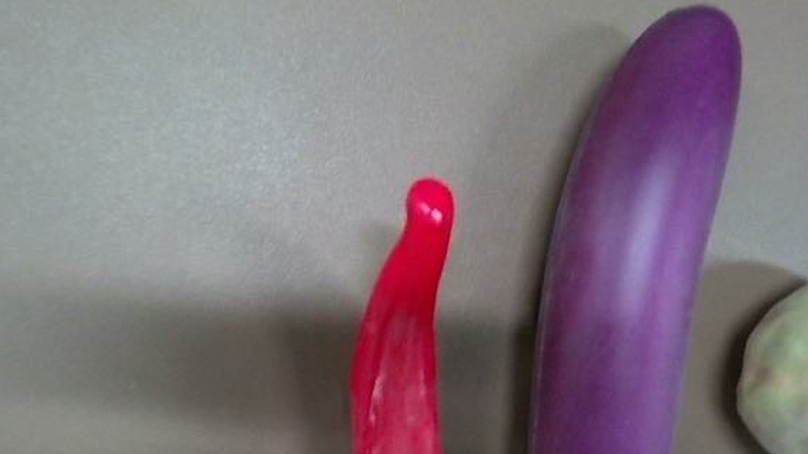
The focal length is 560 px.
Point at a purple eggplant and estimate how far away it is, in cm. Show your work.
Pixel: (645, 177)
Endpoints: (546, 278), (692, 304)
Span in pixels = sqrt((692 - 546)**2 + (304 - 278)**2) = 148 px
Real span ~ 3.7 cm
Depth = focal length * real span / span in pixels = 560 * 3.7 / 148 = 14.0 cm
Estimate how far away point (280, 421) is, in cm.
15.9
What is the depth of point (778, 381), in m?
0.16
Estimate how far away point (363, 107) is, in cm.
15.5
